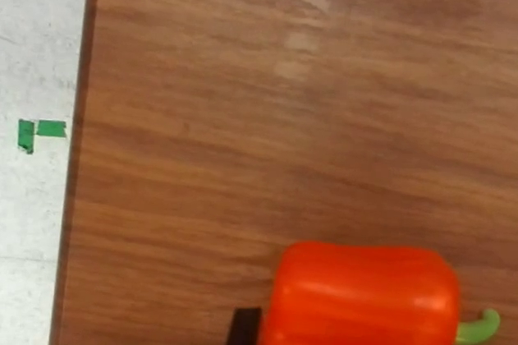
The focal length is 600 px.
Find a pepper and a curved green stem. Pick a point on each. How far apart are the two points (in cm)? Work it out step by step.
Pepper: pixel (364, 327), depth ≈ 17.4 cm
Curved green stem: pixel (476, 331), depth ≈ 18.5 cm
Difference in the image plane ≈ 3.5 cm
Depth difference = 18.5 − 17.4 = 1.1 cm
Total distance = √(difference in the image plane² + depth difference²) = √(3.5² + 1.1²) = 3.7 cm
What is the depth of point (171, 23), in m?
0.198
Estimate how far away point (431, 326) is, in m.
0.173
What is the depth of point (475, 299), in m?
0.215
